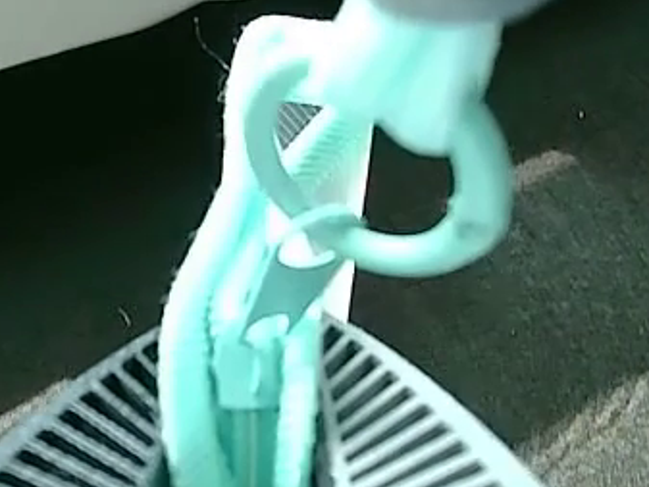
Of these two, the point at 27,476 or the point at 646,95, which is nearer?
the point at 27,476

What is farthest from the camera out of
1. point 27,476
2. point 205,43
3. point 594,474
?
point 205,43

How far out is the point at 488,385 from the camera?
0.36 m

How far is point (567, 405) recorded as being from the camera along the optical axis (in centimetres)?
36.0

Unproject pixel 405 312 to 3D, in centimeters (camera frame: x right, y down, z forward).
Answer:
(3.5, 3.0, 37.7)

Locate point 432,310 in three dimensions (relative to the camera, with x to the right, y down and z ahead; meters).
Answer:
(0.047, 0.029, 0.379)

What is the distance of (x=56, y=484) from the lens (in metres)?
0.10

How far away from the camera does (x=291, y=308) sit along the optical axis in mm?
115

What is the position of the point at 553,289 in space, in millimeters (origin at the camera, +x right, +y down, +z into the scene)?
(103, 21, 393)

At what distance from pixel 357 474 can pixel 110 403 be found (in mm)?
33

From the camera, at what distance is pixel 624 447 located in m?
0.35

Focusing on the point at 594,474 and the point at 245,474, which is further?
the point at 594,474

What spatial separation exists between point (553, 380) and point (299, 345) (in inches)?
10.78

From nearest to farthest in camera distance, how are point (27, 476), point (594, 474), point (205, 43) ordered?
point (27, 476)
point (594, 474)
point (205, 43)

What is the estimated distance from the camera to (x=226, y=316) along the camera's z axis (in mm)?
112

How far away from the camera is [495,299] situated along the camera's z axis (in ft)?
1.27

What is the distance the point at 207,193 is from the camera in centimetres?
40.6

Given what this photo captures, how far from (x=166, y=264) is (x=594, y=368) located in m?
0.19

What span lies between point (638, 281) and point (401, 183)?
0.387 feet

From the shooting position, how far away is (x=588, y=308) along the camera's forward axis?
389mm

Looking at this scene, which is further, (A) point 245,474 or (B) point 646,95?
(B) point 646,95

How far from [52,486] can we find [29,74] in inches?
15.01
